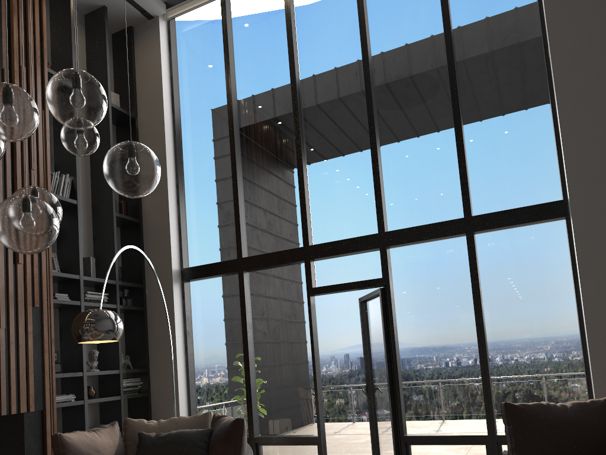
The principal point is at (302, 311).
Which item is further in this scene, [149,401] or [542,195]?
[149,401]

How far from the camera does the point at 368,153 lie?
5528 millimetres

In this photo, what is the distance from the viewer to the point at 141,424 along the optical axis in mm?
4456

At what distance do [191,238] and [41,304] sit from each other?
2104 mm

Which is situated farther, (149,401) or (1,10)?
(149,401)

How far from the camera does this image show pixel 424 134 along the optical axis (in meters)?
5.28

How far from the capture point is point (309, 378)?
568 centimetres

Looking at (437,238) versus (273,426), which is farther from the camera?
(273,426)

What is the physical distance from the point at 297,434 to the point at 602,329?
10.3ft

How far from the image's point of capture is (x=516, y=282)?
4.83 meters

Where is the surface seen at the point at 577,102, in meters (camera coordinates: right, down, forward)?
(2.36, -1.79, 4.45)

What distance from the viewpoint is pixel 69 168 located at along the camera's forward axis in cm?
567

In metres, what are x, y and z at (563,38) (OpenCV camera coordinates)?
(2.28, -2.38, 4.53)

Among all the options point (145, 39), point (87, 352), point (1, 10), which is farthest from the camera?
point (145, 39)

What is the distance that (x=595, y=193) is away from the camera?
4.36m

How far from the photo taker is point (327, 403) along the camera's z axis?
10513 millimetres

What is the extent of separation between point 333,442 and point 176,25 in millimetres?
6254

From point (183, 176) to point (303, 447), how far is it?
144 inches

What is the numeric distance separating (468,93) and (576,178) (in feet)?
4.64

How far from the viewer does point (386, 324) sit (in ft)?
17.5

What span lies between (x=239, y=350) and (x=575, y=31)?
178 inches

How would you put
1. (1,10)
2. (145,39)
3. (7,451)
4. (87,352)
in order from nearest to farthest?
(7,451) → (1,10) → (87,352) → (145,39)

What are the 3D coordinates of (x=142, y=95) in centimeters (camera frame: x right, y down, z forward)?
(-205, -276, 660)
